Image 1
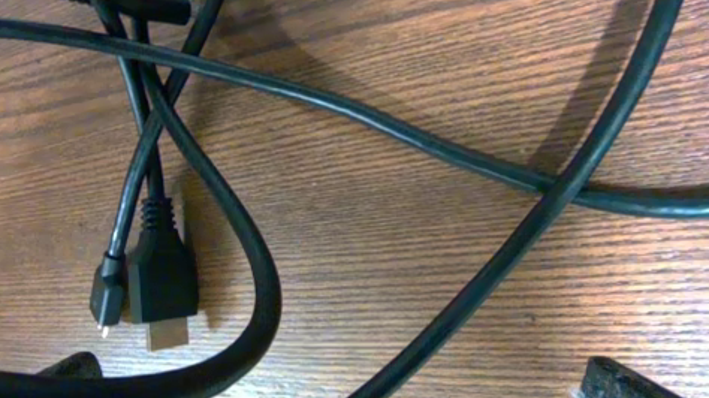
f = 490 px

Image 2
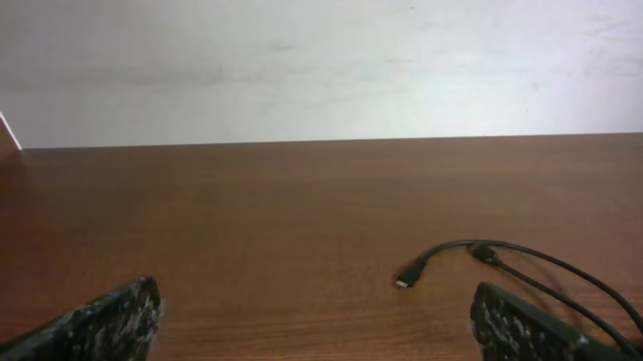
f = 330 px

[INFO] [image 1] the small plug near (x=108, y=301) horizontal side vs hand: left
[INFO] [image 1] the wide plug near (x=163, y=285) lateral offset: 2.4 inches left
